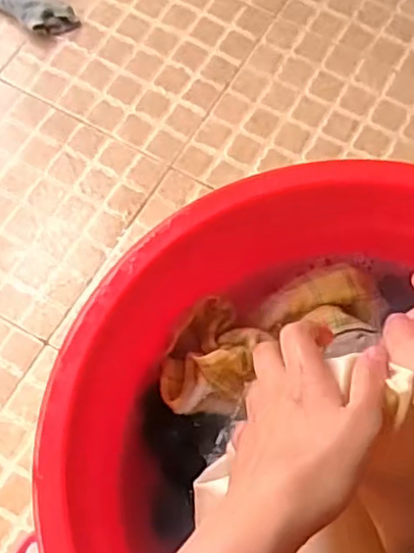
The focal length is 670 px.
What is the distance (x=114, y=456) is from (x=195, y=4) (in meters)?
0.822

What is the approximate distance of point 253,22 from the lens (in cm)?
105.6

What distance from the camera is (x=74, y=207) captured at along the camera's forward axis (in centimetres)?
95.1

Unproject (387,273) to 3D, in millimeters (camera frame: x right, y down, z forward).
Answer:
(137, -2, 507)

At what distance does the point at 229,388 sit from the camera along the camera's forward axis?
1.549ft

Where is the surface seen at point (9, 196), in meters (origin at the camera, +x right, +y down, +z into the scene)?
(-0.275, -0.109, 0.963)

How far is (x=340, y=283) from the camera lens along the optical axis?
494 mm

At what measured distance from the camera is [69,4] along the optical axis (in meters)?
1.066

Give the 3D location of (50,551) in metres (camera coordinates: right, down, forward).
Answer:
(-0.090, 0.158, 0.373)

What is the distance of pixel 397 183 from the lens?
45.7cm

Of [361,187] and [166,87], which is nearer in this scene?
[361,187]

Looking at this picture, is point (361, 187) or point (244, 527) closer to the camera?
point (244, 527)

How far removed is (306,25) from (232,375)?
736mm

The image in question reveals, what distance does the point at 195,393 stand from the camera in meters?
0.479

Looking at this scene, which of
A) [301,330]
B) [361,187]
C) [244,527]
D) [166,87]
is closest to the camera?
[244,527]

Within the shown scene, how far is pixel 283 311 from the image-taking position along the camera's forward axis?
50.0 cm

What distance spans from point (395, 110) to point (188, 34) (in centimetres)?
33.0

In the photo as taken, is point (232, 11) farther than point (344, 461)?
Yes

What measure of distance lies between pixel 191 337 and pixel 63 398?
0.120m

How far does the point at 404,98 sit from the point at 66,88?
492mm

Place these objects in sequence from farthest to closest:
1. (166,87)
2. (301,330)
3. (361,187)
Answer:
(166,87) > (361,187) > (301,330)

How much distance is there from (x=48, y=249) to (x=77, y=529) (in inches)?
23.04

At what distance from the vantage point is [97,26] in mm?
1058
